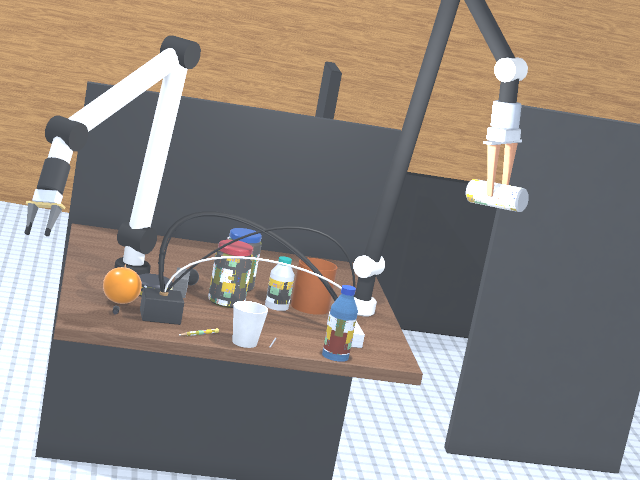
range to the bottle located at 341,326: 10.3ft.
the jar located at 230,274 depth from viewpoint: 10.9ft.
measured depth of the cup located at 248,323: 10.2ft.
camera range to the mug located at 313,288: 11.2ft.
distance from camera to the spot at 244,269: 10.9ft.
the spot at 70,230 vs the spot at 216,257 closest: The spot at 216,257.
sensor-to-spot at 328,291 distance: 10.8ft.
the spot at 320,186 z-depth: 12.5ft.
